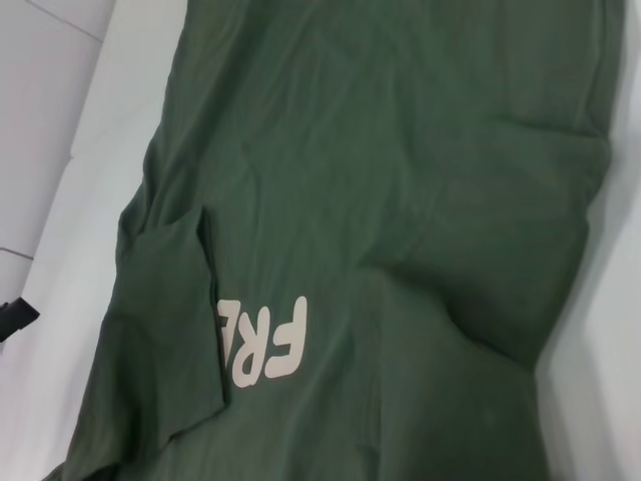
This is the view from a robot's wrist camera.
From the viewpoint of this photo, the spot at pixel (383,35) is 39.4 cm away.
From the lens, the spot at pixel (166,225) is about 53.7 cm away.
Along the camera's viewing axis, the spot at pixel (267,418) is 35.1 cm out.
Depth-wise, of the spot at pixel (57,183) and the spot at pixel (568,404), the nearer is the spot at pixel (568,404).
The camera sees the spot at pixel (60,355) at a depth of 66.2 cm.
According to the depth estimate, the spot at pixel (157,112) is 69.5 cm from the camera.
